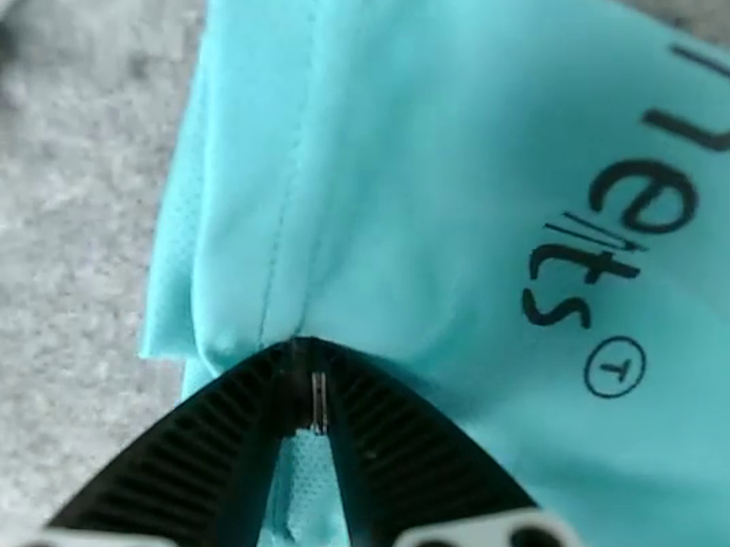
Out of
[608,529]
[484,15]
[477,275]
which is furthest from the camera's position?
[608,529]

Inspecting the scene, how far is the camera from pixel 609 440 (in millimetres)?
127

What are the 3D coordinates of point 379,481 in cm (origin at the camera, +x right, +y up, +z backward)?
(0.2, -2.9, -8.9)

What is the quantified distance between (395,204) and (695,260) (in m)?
0.052

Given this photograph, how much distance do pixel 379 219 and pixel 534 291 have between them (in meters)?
0.031

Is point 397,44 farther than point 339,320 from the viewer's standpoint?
No

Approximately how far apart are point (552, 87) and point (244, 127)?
4.7 cm

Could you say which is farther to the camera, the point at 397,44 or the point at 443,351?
the point at 443,351

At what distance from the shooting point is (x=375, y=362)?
0.118 metres

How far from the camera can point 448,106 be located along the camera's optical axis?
0.311ft

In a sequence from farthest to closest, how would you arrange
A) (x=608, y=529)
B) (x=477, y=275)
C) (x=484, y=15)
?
1. (x=608, y=529)
2. (x=477, y=275)
3. (x=484, y=15)

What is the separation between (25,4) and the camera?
8.5 cm

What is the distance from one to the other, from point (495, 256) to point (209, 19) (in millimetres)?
60

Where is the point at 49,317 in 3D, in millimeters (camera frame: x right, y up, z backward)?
(-60, -9, -117)

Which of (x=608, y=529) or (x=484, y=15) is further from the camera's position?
(x=608, y=529)

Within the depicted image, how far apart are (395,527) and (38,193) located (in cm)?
7.7

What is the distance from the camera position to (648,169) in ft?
0.327

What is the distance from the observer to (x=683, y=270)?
11.0 centimetres

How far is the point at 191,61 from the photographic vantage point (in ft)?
0.297

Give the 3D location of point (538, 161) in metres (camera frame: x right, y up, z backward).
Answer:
(0.027, 0.018, -0.099)

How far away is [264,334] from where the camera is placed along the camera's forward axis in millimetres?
114

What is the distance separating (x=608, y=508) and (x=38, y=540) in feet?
0.358

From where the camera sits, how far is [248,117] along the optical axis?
93 millimetres
